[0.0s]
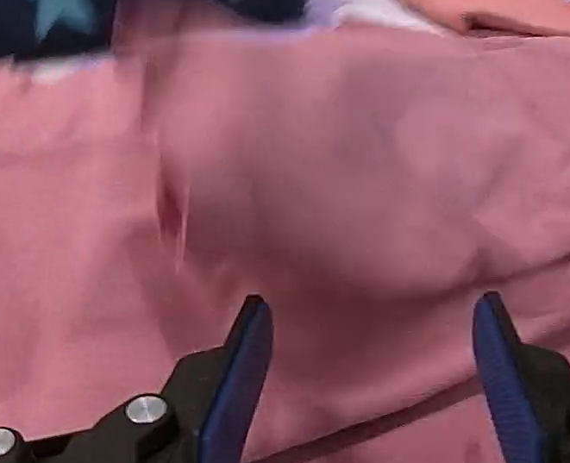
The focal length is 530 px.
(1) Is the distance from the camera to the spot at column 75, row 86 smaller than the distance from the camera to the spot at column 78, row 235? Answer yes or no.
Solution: no
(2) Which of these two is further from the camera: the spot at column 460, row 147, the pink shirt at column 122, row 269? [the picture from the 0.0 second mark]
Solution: the spot at column 460, row 147
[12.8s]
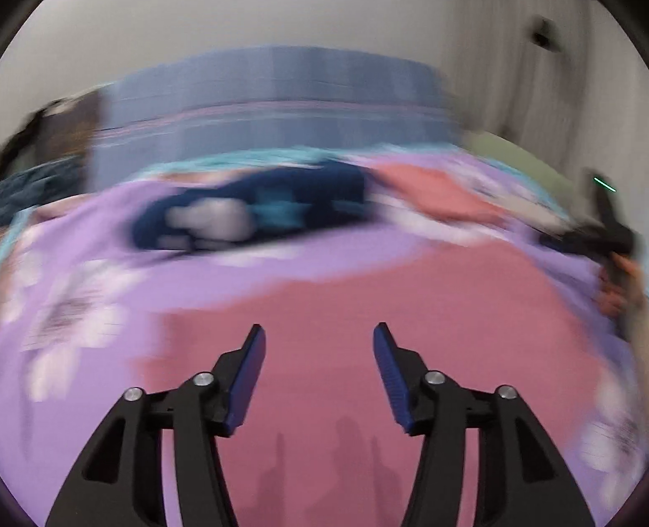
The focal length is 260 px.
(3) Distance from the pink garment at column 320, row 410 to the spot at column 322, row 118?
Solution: about 89.2 centimetres
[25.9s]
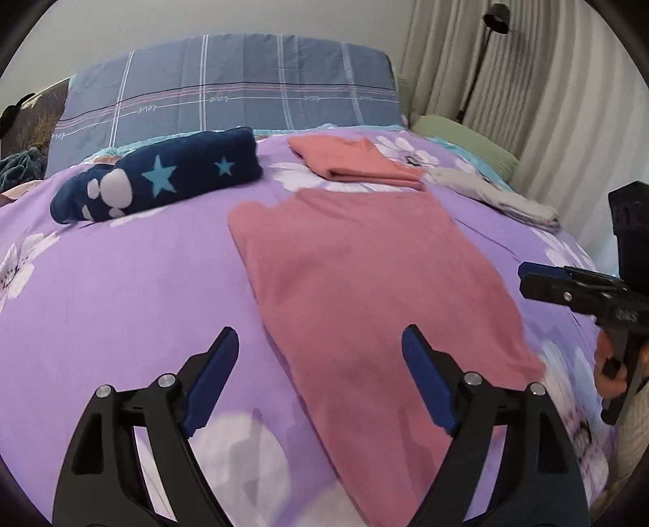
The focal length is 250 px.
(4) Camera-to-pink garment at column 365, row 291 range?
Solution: about 18.8 centimetres
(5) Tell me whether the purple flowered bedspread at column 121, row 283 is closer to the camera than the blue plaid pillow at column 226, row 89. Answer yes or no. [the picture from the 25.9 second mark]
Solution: yes
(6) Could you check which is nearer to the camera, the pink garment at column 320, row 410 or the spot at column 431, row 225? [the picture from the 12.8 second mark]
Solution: the pink garment at column 320, row 410
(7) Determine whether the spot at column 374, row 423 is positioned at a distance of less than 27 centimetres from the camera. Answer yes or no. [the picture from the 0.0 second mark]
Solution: yes
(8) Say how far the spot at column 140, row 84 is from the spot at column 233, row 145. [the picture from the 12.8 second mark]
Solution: about 48.2 centimetres
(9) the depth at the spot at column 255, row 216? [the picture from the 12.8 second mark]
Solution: about 31.8 centimetres
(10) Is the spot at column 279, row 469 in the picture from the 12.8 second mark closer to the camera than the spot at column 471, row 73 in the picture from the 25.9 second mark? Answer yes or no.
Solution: yes
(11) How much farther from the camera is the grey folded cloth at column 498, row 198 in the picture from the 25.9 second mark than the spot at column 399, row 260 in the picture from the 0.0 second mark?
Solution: 20.3 centimetres
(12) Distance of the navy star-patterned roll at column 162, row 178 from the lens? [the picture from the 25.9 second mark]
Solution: about 27.8 centimetres
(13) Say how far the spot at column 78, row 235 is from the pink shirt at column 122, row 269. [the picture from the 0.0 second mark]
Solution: about 2.0 centimetres
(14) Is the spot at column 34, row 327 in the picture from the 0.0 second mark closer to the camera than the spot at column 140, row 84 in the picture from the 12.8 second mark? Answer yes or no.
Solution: yes
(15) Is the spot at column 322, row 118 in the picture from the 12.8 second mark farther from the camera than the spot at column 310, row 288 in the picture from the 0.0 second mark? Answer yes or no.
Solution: yes
